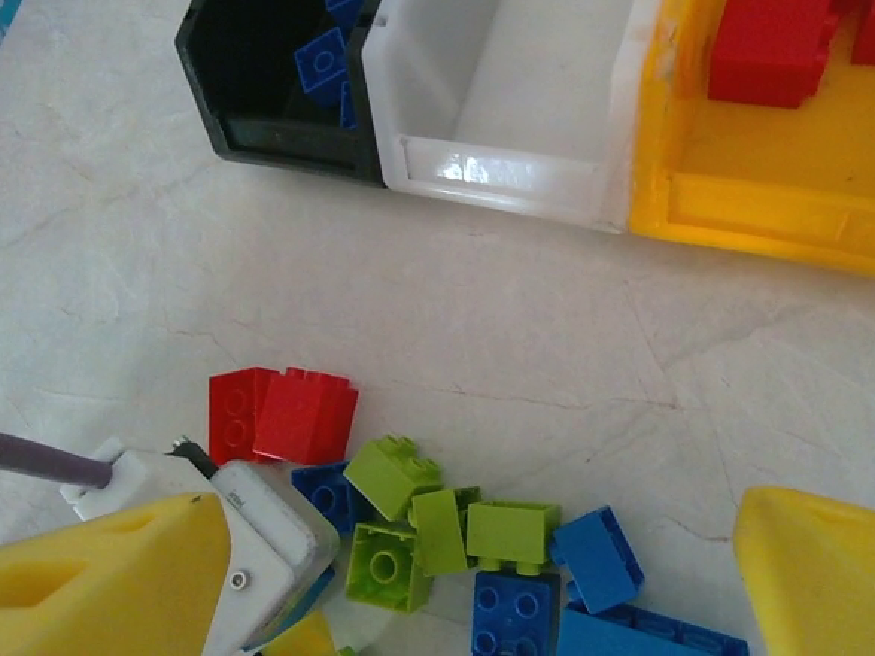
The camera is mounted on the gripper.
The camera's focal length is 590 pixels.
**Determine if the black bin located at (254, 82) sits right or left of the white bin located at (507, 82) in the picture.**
Left.

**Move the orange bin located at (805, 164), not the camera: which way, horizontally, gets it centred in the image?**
Left.

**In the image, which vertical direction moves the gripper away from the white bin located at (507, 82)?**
Down.

